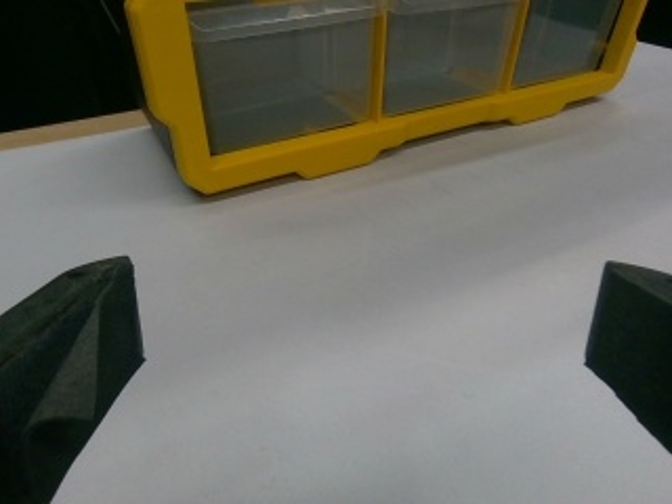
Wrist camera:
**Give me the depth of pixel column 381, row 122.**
~31.5 centimetres.

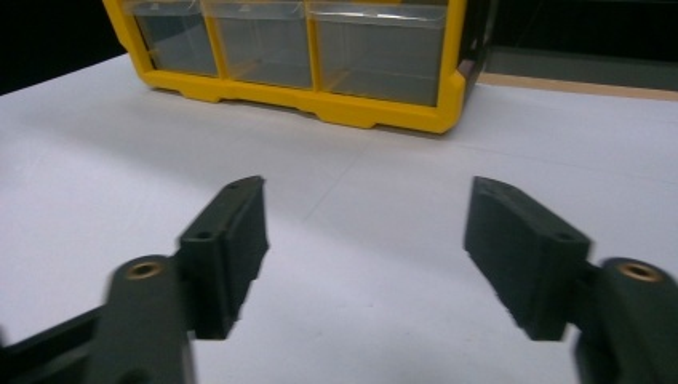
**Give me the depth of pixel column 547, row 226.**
~7.6 centimetres.

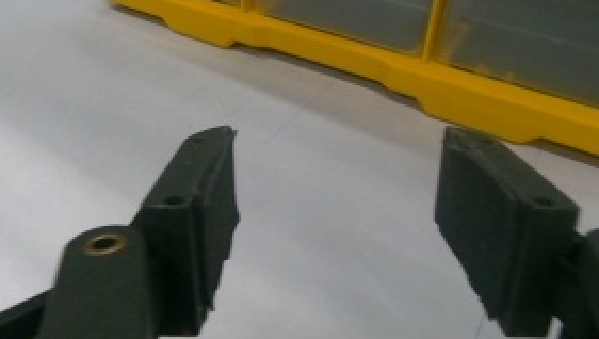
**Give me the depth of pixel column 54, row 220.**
~19.4 centimetres.

